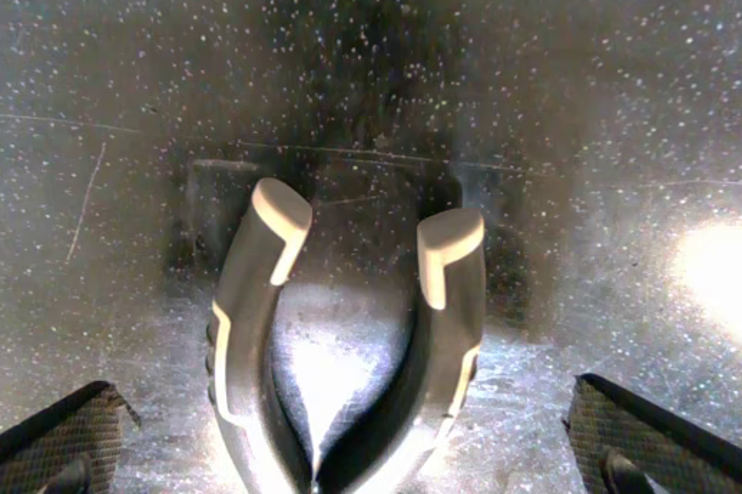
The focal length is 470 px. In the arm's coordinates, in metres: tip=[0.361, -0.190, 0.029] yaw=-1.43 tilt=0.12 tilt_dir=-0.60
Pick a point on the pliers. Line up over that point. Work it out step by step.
Pliers: at (386, 448)
Spot straight below the gripper: (332, 363)
Offset right in the image ≈ 0.011 m
Offset up in the image ≈ -0.015 m
Image right, in the arm's axes = (cos(yaw), sin(yaw)) = (cos(-1.43), sin(-1.43)) = (0.140, -0.990)
Image up, in the arm's axes = (-sin(yaw), cos(yaw)) = (0.990, 0.140)
Move = offset right · image right + offset up · image up = 0.011 · (0.140, -0.990) + (-0.015) · (0.990, 0.140) = (-0.013, -0.013) m
Target = tip + move = (0.361, -0.190) + (-0.013, -0.013) = (0.348, -0.203) m
Length of the move = √((-0.013)² + (-0.013)²) = 0.018 m
Lined up before the move (within 0.02 m)? 0.018 < 0.02, so yes
